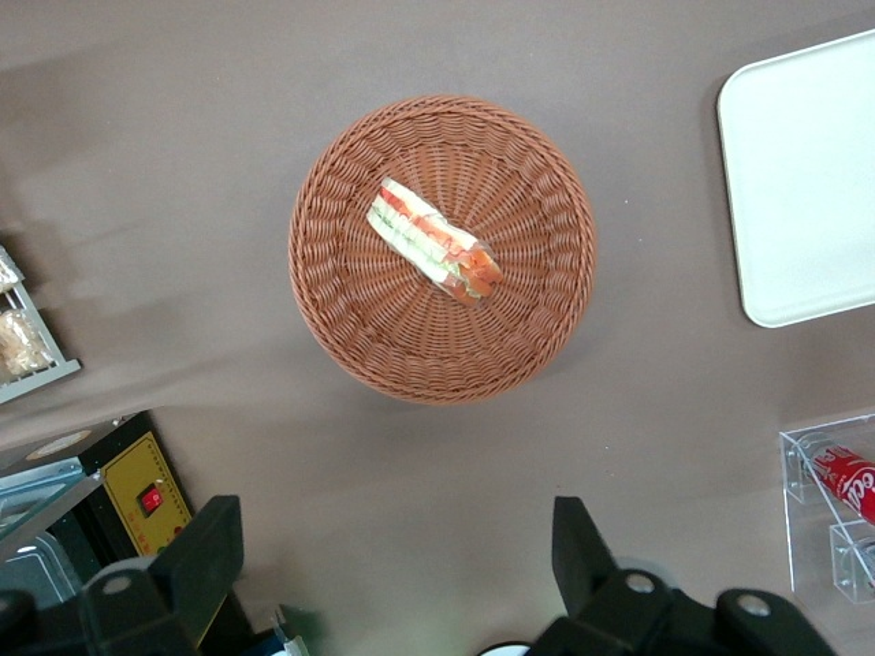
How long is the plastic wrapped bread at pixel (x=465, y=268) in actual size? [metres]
0.144 m
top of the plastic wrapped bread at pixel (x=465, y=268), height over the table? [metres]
0.138 m
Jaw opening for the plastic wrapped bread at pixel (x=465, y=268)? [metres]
0.044 m
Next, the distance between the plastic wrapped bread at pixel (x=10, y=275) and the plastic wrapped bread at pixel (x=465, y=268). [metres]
0.470 m
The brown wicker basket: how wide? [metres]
0.289 m
